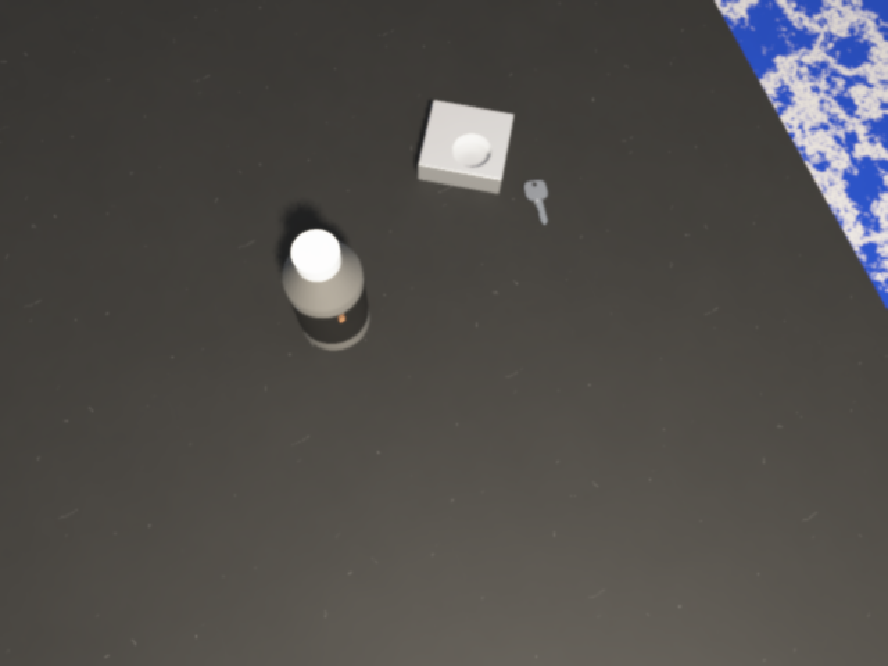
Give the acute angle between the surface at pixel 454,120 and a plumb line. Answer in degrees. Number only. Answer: 90
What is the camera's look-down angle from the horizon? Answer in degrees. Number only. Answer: 70
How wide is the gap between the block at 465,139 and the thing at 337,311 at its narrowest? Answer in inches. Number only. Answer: 4
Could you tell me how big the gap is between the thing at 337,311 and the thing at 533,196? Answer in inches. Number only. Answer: 6
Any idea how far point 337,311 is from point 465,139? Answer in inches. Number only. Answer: 8
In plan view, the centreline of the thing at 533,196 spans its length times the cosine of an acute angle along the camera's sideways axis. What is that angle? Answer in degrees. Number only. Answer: 79
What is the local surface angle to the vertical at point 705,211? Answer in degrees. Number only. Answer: 90
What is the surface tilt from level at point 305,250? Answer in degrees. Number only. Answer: 0
